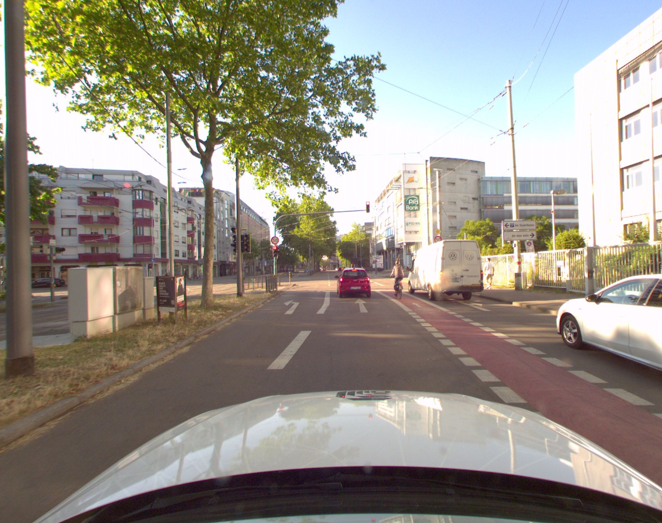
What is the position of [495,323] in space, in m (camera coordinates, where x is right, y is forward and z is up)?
(4.46, 8.61, -1.65)

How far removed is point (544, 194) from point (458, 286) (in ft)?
253

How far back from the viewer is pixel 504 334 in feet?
23.3

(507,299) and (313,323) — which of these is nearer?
(313,323)

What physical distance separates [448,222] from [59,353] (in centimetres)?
7371

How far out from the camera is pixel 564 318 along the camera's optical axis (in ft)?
20.1

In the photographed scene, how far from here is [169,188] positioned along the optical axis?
29.3ft

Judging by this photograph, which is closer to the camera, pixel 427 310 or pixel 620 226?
pixel 427 310

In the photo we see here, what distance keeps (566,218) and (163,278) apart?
89157mm

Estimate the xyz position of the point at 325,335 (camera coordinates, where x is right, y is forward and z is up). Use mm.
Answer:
(-99, 7447, -1638)

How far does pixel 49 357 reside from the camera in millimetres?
5623

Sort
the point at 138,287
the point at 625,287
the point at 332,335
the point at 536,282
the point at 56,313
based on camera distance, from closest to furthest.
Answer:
the point at 625,287 → the point at 332,335 → the point at 138,287 → the point at 56,313 → the point at 536,282

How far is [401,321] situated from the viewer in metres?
9.03

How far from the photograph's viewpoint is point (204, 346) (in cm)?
676

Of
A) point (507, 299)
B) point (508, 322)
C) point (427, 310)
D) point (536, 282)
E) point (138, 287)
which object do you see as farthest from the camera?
point (536, 282)

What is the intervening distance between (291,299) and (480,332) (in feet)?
34.6

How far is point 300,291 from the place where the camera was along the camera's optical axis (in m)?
21.2

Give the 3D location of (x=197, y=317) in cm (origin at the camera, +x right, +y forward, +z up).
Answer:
(-366, 960, -154)

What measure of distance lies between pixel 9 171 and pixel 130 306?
4.68m

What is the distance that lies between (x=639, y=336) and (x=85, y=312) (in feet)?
32.0

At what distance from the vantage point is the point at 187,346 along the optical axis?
6.75 metres

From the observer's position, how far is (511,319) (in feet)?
30.1
